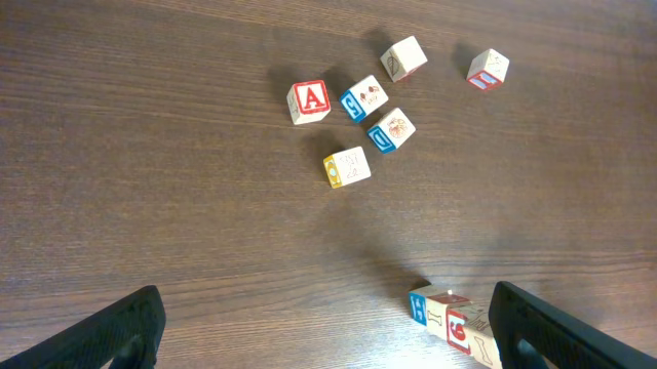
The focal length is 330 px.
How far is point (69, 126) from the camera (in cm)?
26.9
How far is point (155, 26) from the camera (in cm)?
30.0
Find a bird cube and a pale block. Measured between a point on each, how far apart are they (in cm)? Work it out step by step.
Bird cube: at (363, 97), depth: about 32.3 cm
Pale block: at (393, 129), depth: about 32.8 cm
Offset in the image plane: about 4.2 cm
Depth offset = 32.8 - 32.3 = 0.5 cm
Total distance = sqrt(offset in the image plane^2 + depth offset^2) = sqrt(4.2^2 + 0.5^2) = 4.2 cm
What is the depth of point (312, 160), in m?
0.330
